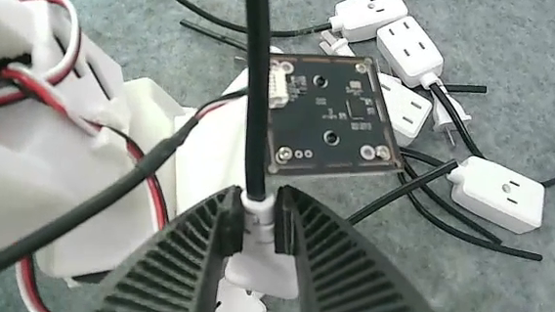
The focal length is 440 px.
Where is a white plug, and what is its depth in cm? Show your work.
Location: (494, 192)
Endpoints: (450, 173), (542, 214)
Size in pixels = √((542 − 450)² + (214 − 173)²) = 101 px
True size ≈ 5.6 cm
Distance from the camera = focal length × true size / size in pixels = 440 × 5.6 / 101 = 24.4 cm
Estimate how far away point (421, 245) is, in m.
0.257
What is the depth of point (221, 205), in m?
0.114
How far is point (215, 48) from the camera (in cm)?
30.8
